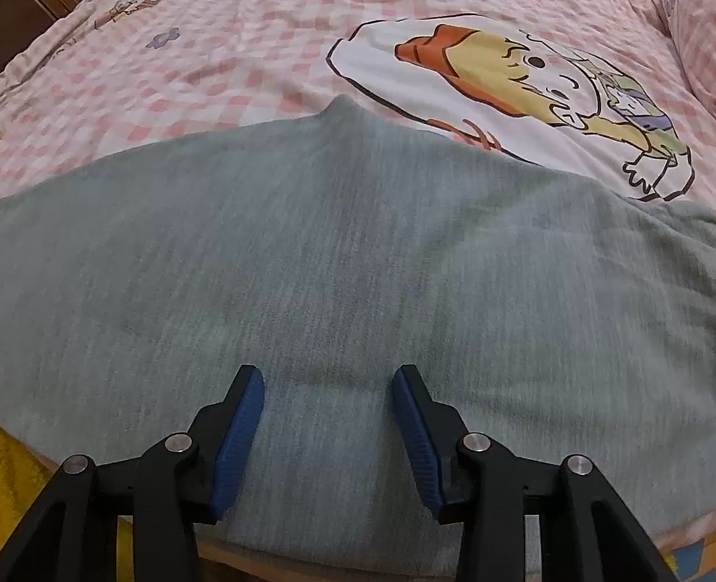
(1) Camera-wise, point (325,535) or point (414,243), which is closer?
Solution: point (325,535)
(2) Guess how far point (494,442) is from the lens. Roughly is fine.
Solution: around 3 in
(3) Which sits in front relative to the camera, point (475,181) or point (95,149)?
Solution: point (475,181)
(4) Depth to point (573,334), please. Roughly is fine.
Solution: around 5 in
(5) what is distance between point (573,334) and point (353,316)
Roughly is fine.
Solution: around 3 in
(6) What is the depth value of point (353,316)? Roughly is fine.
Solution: around 5 in
